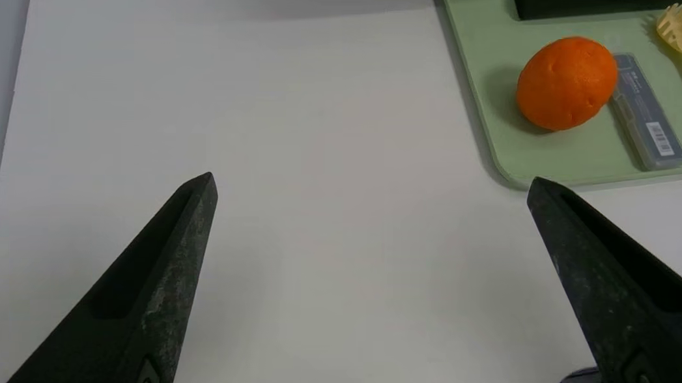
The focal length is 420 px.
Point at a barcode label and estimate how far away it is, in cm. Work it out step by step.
Pixel: (662, 144)
Opposite edges: (652, 122), (668, 156)
Span in pixels = √((668 − 652)² + (156 − 122)²) = 38 px
Actual span ≈ 3.3 cm
Distance from the camera = focal length × actual span ÷ span in pixels = 420 × 3.3 ÷ 38 = 36.5 cm
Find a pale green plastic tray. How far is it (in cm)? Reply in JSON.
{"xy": [584, 156], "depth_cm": 37.7}
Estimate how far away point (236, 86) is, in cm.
39.6
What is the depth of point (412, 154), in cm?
37.4
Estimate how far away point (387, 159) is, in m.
0.37
